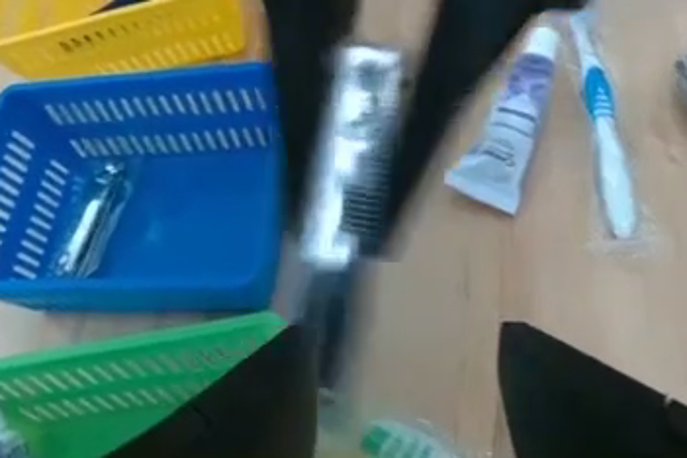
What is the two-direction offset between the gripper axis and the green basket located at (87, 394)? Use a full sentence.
To line the gripper up with the green basket located at (87, 394), it should move 0.122 metres to the left and 0.092 metres down.
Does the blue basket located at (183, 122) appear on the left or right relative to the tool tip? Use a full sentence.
With the gripper as reference, the blue basket located at (183, 122) sits to the left.
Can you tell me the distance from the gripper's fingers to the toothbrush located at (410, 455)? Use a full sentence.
The distance separating the toothbrush located at (410, 455) from the fingertips is 0.150 metres.
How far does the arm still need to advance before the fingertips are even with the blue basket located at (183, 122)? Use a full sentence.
The along-axis distance from the fingertips to the blue basket located at (183, 122) works out to 0.230 metres.
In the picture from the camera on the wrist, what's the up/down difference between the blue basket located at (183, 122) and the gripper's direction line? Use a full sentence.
The gripper's vertical error to the blue basket located at (183, 122), expressed in its own frame, is 0.004 metres up.
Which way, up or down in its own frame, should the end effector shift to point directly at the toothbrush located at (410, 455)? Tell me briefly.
Shift down.
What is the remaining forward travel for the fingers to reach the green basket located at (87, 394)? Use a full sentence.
The green basket located at (87, 394) lies ahead of the gripper tips, along the gripper axis, by 0.127 metres.
